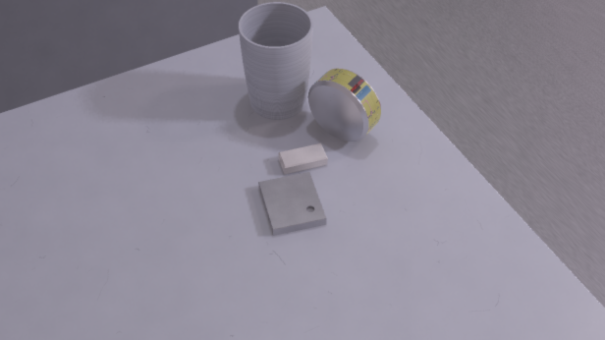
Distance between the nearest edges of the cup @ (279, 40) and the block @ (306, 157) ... 0.061 metres
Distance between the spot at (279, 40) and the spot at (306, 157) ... 0.160 metres
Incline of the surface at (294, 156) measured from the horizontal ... 0°
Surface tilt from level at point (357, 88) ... 26°
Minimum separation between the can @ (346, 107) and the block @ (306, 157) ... 0.024 metres
